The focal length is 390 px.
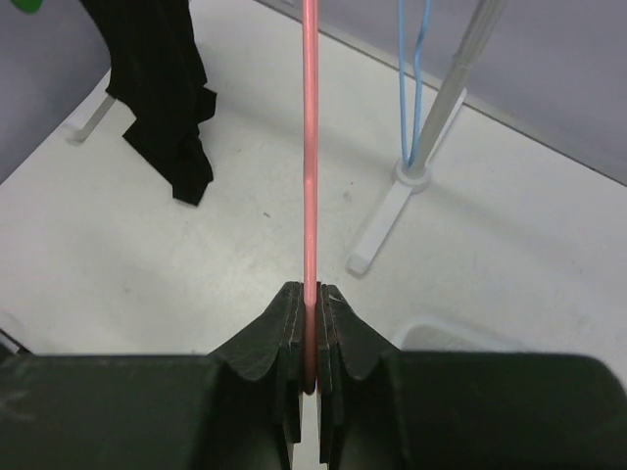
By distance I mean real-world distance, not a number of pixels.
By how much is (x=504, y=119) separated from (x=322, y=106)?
314mm

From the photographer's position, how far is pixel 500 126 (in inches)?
25.76

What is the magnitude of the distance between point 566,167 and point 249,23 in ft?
2.026

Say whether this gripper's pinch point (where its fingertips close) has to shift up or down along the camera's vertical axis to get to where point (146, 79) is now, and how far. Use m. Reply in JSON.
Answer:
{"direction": "up", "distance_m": 0.199}

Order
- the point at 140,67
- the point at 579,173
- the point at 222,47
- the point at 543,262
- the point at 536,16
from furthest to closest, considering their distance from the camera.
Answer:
the point at 222,47 > the point at 579,173 > the point at 543,262 > the point at 536,16 > the point at 140,67

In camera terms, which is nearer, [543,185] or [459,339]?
[459,339]

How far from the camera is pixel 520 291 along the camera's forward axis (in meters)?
0.564

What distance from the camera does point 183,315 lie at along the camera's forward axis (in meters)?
0.549

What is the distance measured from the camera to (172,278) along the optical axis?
1.858ft

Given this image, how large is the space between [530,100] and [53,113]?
80.8 cm

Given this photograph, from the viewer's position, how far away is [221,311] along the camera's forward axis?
55.2 cm

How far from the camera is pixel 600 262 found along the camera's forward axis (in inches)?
22.81

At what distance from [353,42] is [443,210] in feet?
1.180

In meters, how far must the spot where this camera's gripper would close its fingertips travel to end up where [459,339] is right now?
0.360

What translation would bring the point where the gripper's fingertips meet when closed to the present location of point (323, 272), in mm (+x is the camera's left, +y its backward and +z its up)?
(-21, -422, -39)

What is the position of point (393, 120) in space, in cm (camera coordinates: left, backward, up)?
(-14.0, -65.6, 19.2)

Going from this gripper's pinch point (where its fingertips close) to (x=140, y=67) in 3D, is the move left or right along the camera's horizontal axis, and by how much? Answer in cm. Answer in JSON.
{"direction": "left", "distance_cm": 19.1}

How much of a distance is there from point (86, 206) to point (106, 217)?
40 mm

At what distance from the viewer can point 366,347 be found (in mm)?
82

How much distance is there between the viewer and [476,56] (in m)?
0.364

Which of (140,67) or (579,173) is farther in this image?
(579,173)

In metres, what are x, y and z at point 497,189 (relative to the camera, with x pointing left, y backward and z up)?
(-0.299, -0.617, 0.071)

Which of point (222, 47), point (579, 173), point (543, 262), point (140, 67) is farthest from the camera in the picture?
point (222, 47)

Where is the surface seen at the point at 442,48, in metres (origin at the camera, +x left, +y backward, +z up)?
(-0.221, -0.647, 0.314)

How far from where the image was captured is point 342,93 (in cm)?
67.3

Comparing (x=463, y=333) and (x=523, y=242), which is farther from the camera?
(x=523, y=242)

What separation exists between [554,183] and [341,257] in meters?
0.372
